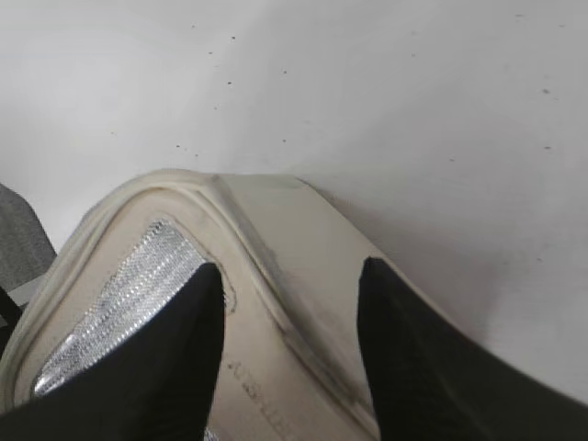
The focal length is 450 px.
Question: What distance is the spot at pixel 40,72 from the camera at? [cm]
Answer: 33.8 cm, roughly.

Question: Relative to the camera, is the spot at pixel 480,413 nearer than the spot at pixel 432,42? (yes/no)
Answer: Yes

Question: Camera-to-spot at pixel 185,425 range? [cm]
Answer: Close to 8.3 cm.

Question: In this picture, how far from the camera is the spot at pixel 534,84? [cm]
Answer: Depth: 22.6 cm.

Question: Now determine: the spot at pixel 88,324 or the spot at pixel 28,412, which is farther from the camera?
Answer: I think the spot at pixel 88,324.

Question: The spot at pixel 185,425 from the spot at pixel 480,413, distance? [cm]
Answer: Estimated: 5.2 cm.

